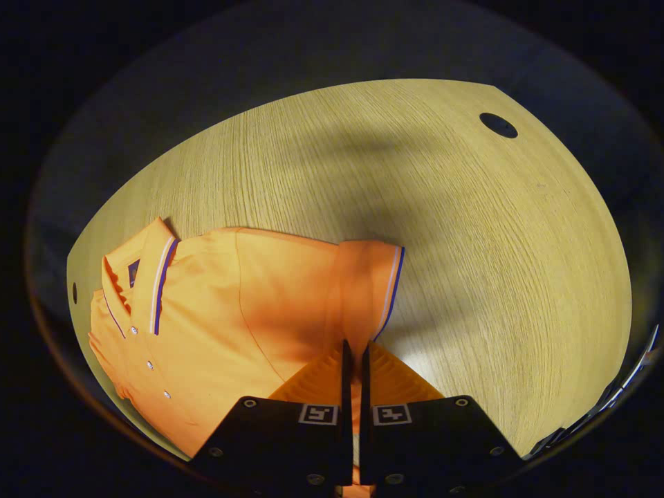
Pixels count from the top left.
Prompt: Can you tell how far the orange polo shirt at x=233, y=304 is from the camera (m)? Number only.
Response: 0.15

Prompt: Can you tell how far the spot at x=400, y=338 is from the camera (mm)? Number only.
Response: 132

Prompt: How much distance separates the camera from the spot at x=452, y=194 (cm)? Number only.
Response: 16

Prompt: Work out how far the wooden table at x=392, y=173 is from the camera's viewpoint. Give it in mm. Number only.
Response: 168

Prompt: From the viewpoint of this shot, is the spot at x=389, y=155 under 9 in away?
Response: yes

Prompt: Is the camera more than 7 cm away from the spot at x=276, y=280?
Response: yes

